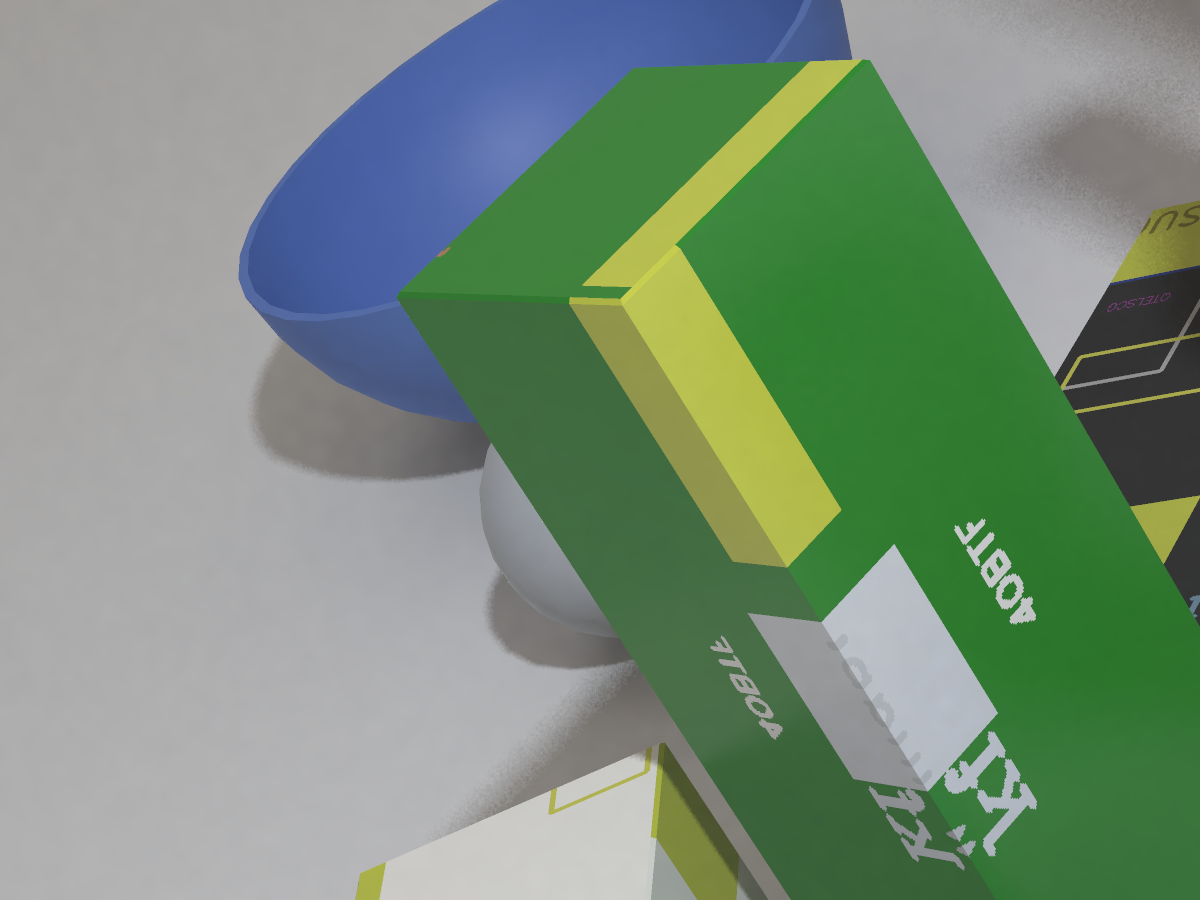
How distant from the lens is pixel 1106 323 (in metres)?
1.033

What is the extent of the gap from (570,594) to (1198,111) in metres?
0.229

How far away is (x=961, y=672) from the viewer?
778mm

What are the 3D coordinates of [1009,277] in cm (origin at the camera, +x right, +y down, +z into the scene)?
(10.4, -4.4, 111.7)

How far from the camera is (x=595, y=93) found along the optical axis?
1.261 meters

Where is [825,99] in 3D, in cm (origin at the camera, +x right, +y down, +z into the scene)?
(3.9, -6.0, 75.4)

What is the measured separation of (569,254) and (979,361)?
0.254 ft

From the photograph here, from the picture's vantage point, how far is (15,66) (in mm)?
1708

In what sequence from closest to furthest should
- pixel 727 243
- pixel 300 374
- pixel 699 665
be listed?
1. pixel 727 243
2. pixel 699 665
3. pixel 300 374

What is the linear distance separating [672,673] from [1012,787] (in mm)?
68

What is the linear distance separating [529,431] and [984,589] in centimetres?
8.6

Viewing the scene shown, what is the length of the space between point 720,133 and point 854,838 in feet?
0.446

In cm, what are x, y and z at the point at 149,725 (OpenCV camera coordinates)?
(-11.9, 7.3, 116.6)

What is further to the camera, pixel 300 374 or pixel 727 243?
pixel 300 374

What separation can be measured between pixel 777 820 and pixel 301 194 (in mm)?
448

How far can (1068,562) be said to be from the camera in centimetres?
79.2

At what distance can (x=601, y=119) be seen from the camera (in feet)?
2.622

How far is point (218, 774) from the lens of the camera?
112.2cm

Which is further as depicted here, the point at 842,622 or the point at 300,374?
the point at 300,374

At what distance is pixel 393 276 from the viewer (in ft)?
4.071

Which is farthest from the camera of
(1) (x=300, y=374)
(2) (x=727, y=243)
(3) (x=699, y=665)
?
(1) (x=300, y=374)

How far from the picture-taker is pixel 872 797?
0.791 metres
